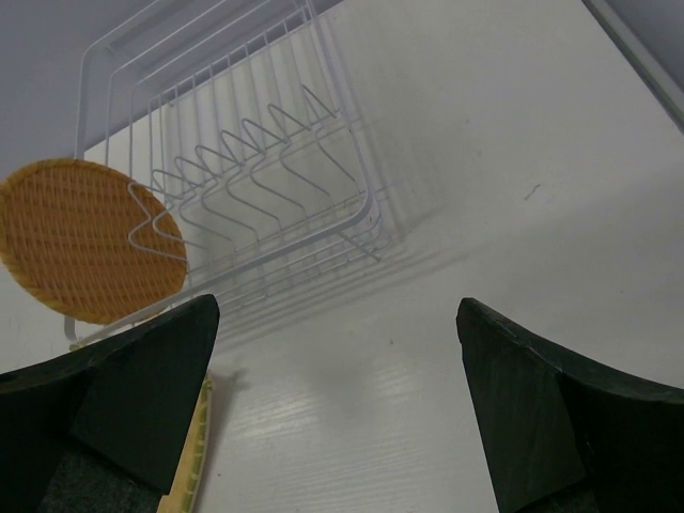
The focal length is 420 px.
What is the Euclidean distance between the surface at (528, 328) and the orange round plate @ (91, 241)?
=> 38.2cm
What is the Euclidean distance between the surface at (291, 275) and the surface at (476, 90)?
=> 26.4cm
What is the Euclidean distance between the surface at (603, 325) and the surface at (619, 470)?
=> 29.3cm
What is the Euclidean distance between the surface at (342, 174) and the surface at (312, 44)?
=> 20.3cm
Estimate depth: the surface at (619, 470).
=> 6.1cm
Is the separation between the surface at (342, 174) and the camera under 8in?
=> no
